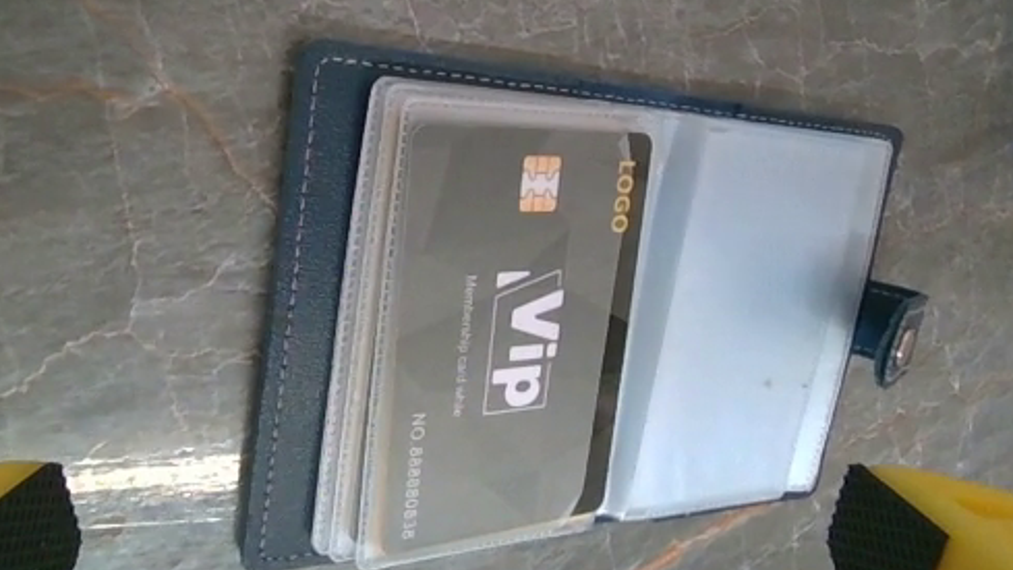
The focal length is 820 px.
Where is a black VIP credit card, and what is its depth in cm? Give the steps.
Location: (518, 220)
Edges: (482, 535), (527, 130)
Apparent size = √((527 - 482)² + (535 - 130)²) = 407 px
Real size ≈ 8.6 cm
Distance from the camera = focal length × real size / apparent size = 820 × 8.6 / 407 = 17.3 cm
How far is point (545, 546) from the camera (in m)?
0.195
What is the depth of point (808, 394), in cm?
20.7
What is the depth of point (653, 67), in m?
0.178
